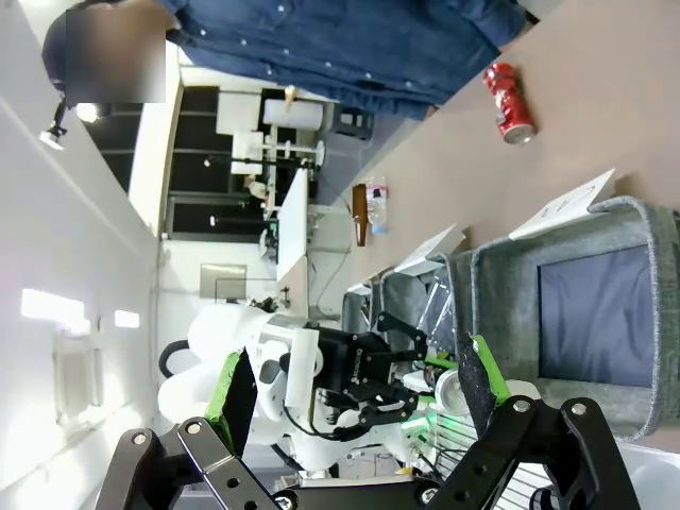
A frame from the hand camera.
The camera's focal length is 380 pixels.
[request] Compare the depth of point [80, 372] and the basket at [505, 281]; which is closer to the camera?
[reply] the basket at [505, 281]
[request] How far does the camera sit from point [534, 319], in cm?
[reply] approx. 49.9 centimetres
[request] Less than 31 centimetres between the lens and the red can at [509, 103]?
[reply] no
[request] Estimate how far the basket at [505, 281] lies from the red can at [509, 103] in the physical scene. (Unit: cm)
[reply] approx. 26.6 centimetres
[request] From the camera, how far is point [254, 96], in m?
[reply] approx. 5.721 metres
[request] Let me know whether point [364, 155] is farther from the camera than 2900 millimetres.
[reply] yes
